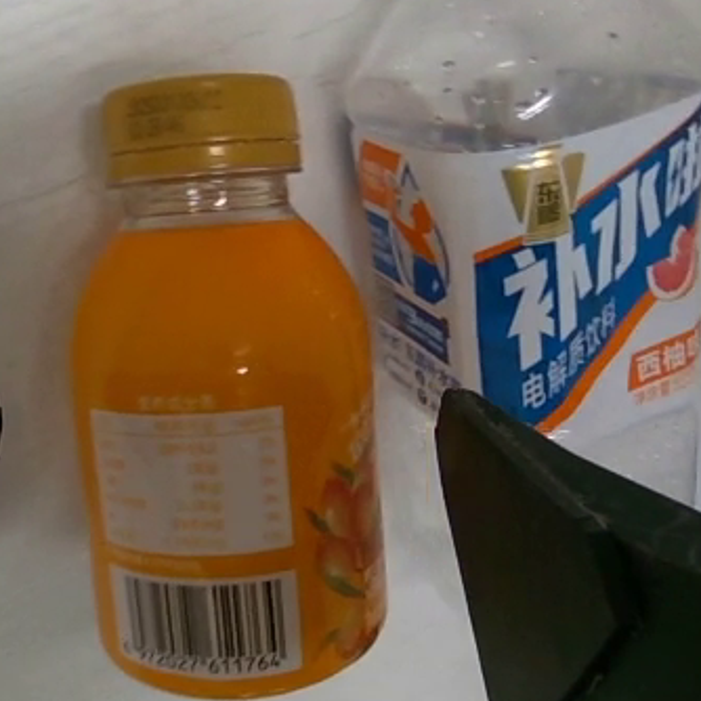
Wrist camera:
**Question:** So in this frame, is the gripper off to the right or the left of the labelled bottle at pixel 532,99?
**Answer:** left

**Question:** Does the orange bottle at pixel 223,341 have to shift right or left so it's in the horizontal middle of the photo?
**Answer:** right

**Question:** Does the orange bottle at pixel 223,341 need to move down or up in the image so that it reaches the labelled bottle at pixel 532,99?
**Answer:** up

